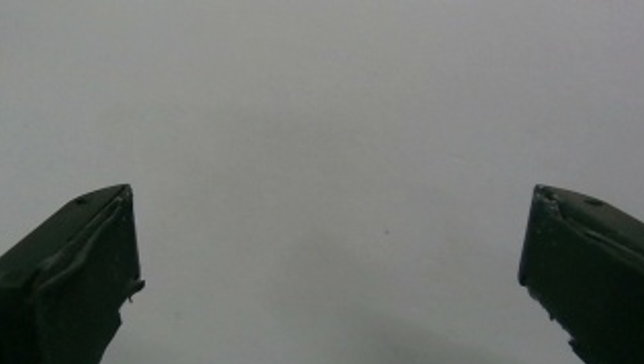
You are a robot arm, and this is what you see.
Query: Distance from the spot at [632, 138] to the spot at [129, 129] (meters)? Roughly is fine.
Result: ~0.21 meters
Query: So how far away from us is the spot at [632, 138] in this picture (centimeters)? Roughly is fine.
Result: ~19 centimeters
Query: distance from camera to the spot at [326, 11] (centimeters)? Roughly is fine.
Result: ~23 centimeters
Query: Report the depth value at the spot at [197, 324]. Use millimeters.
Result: ~142 millimeters
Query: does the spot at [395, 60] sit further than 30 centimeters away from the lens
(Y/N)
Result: N
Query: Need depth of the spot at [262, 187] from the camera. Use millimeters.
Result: ~171 millimeters
